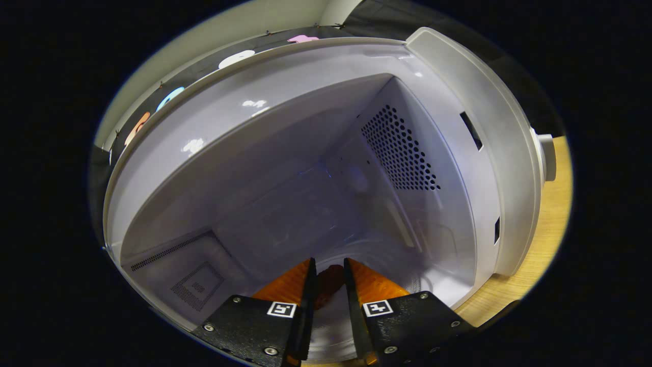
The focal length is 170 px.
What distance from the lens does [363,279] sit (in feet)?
0.291

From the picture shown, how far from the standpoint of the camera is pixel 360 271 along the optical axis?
0.331ft

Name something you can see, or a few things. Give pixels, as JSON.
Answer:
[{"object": "food", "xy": [328, 286]}]

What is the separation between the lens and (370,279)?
8.8 centimetres

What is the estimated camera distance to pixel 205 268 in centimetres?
18.1

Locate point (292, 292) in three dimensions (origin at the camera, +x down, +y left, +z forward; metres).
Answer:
(0.071, 0.021, 0.075)

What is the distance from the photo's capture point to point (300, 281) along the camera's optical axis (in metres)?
0.091

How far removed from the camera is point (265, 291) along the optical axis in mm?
73

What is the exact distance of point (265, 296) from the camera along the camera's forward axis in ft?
0.220

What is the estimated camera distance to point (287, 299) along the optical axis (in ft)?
0.218
